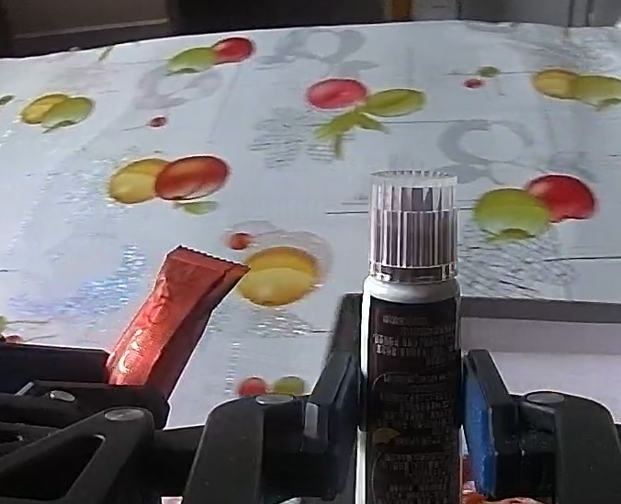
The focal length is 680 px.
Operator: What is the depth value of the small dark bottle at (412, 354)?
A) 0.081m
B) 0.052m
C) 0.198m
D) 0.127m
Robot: D) 0.127m
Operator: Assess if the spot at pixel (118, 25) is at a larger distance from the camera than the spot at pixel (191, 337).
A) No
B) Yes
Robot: B) Yes
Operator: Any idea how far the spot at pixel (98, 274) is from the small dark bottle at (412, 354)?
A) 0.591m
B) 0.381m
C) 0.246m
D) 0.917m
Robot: B) 0.381m
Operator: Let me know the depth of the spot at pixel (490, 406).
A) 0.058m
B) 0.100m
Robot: B) 0.100m
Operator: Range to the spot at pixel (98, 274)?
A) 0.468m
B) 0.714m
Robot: A) 0.468m
